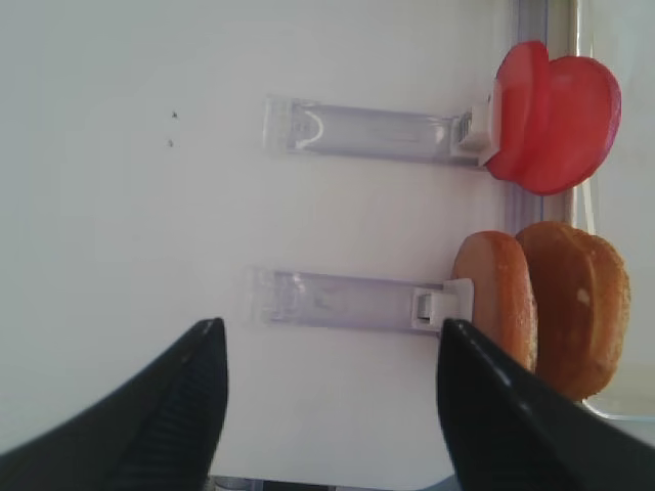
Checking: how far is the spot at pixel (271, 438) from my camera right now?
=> 0.311 m.
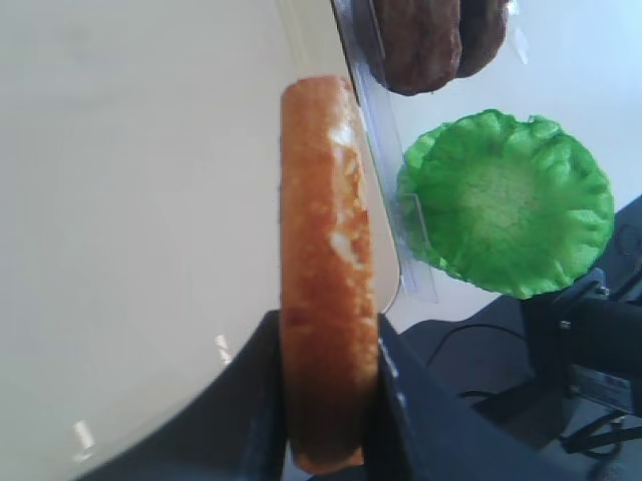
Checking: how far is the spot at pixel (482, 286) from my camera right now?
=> 0.331 m.
